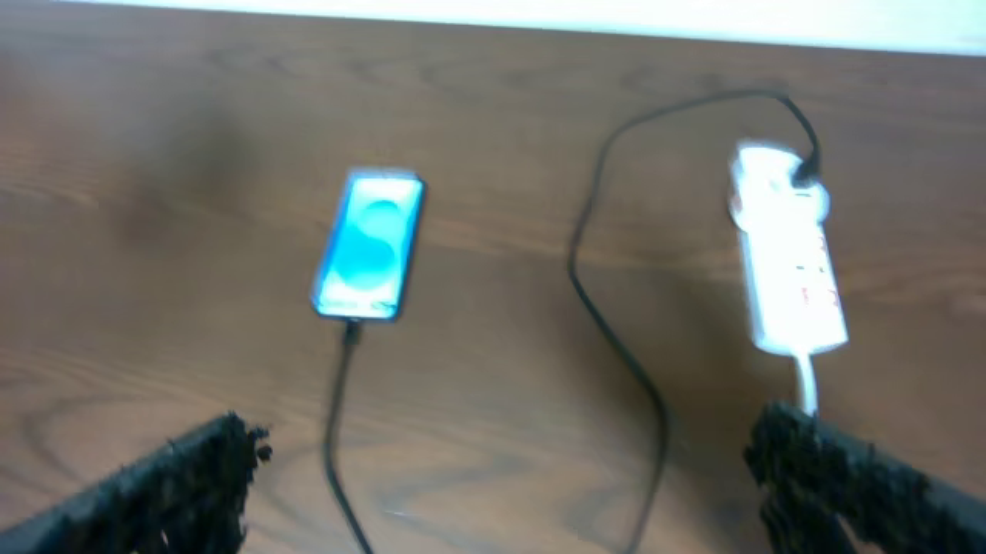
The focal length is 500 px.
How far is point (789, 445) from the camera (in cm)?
7.9
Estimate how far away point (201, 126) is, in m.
0.56
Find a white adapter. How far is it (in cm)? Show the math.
Position in the image: (778, 210)
Edge pixels: (746, 282), (831, 271)
Apparent span = sqrt((831 - 746)^2 + (282 - 271)^2) = 86 px
Real span: about 6.9 cm
Distance = focal length * real span / apparent span = 500 * 6.9 / 86 = 40.1 cm
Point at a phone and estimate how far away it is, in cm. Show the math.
Position in the image: (361, 277)
Edge pixels: (330, 235), (412, 253)
Apparent span = sqrt((412 - 330)^2 + (253 - 235)^2) = 84 px
Real span: about 8.1 cm
Distance = focal length * real span / apparent span = 500 * 8.1 / 84 = 48.2 cm
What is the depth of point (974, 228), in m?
0.46
